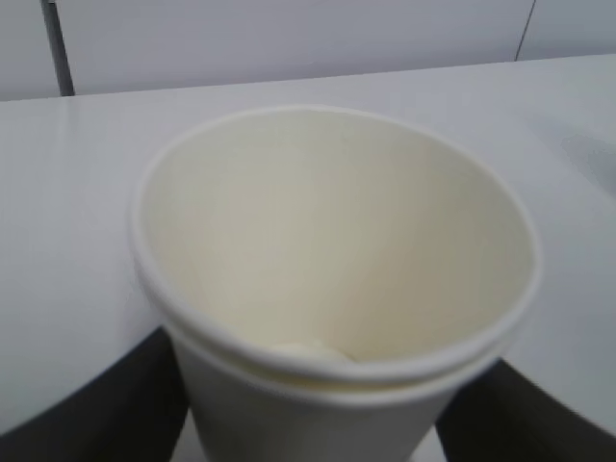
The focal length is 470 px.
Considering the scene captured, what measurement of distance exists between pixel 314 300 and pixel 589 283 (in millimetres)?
129

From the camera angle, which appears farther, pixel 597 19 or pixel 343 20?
pixel 597 19

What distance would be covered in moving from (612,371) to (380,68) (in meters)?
0.302

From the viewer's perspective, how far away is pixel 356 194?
0.117m

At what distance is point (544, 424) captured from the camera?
0.076 m

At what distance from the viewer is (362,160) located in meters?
0.113

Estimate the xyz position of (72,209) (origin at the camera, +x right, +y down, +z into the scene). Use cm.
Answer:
(-10.3, -0.3, 20.9)

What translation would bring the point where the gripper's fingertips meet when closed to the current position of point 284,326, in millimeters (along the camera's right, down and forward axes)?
(-9, 2, 21)

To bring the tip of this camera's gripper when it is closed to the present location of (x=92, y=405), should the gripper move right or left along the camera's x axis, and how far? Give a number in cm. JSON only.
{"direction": "left", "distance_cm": 3.7}

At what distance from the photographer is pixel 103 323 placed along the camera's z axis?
160 millimetres

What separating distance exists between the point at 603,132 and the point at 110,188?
1.021ft

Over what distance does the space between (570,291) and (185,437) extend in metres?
0.155

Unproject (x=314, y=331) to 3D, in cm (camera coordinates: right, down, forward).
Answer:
(0.2, 3.5, 14.4)

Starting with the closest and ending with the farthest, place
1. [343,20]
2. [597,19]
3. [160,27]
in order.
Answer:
[160,27], [343,20], [597,19]

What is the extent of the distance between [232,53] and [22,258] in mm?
216

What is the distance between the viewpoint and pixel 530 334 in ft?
0.564

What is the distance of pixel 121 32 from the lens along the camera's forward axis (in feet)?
1.001

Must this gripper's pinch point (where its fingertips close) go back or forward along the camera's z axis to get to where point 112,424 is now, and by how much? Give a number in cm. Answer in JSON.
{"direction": "back", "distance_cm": 4.7}

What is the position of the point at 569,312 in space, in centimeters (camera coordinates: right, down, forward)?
(10.0, 3.7, 18.2)

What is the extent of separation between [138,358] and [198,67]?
0.926 feet

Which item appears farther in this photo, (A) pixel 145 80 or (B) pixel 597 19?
(B) pixel 597 19

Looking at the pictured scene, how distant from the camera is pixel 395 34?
389mm

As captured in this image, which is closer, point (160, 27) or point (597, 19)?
point (160, 27)

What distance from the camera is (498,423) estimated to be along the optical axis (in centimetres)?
8.4

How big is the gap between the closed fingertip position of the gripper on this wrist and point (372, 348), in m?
0.023

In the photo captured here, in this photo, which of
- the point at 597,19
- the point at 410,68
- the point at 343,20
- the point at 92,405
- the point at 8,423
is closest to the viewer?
the point at 92,405

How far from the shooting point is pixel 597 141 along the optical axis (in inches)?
12.22
